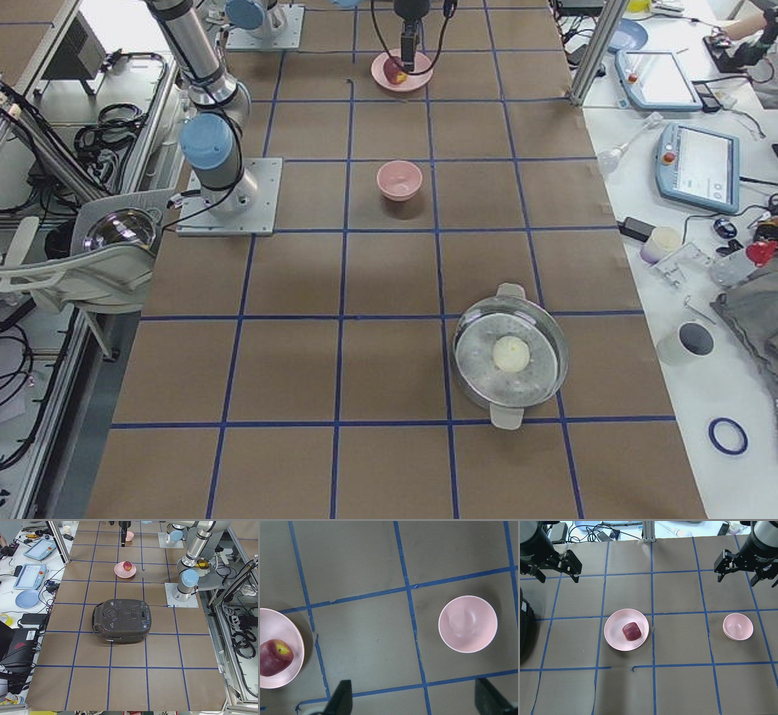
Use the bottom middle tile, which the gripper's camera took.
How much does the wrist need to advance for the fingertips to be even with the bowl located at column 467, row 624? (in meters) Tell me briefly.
About 0.297 m along the axis.
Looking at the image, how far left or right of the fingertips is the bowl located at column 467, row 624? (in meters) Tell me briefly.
0.144 m right or so.
